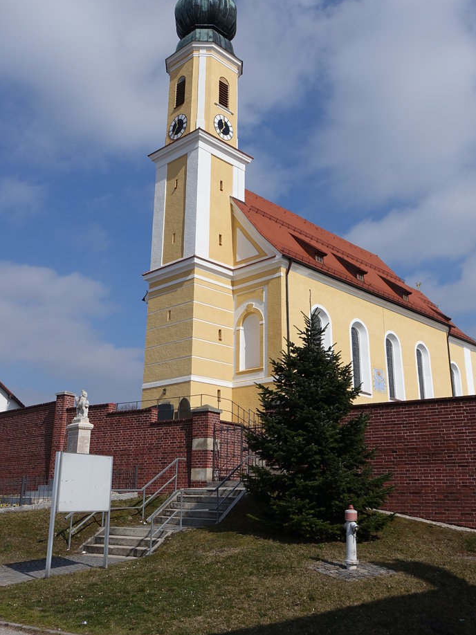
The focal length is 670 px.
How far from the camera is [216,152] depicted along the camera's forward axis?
94.8 feet

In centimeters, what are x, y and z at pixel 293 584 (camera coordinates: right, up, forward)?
(78, -378, 971)

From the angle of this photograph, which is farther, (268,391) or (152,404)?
(152,404)

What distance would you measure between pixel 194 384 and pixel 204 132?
10835 millimetres

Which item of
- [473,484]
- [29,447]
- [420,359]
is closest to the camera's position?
[473,484]

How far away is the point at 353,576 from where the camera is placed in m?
9.96

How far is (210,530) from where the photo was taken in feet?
44.9

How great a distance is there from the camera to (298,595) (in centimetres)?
924

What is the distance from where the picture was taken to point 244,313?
88.8ft

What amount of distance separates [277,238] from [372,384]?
7.70m

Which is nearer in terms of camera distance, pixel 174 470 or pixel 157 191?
pixel 174 470

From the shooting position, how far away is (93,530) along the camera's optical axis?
15234 millimetres

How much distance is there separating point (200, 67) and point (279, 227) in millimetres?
7976

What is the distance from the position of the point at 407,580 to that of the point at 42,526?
30.0 ft

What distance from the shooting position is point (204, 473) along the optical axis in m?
17.3

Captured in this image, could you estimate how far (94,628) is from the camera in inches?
328

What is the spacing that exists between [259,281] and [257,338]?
7.47 feet

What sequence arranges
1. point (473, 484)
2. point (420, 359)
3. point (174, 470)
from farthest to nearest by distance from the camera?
point (420, 359)
point (174, 470)
point (473, 484)

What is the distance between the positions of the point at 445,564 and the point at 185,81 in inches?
984

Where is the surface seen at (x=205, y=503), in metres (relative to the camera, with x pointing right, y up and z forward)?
(-0.73, -4.23, 15.52)

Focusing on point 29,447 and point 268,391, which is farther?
point 29,447

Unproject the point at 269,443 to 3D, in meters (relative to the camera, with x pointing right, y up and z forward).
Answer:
(0.61, -2.41, 13.10)

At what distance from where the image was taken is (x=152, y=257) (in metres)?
29.0
